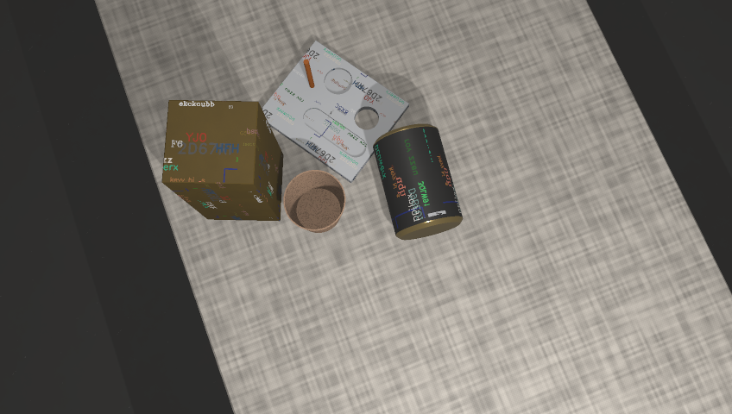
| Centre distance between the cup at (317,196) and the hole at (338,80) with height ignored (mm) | 153 |
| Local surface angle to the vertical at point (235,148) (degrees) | 90 |
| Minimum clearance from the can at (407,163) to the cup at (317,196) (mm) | 44 |
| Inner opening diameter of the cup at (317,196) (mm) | 63 |
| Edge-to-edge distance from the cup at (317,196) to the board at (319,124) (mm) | 20 |
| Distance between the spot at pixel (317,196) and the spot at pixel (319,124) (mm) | 84 |
